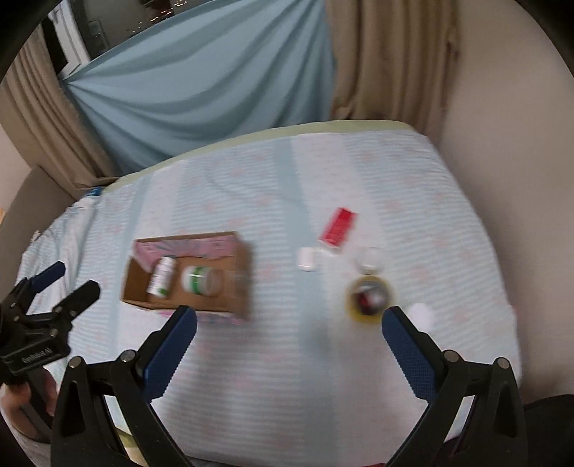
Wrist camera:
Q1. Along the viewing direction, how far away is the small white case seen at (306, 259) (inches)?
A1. Roughly 19.3 in.

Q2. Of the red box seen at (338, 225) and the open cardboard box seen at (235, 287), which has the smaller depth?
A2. The open cardboard box.

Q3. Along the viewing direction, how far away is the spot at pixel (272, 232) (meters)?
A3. Roughly 0.550 m.

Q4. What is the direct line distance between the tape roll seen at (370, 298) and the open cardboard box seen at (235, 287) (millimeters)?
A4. Roughly 259 mm.

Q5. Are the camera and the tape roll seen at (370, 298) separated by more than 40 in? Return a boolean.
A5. False

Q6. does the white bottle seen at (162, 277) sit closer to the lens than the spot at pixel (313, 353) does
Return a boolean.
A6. False

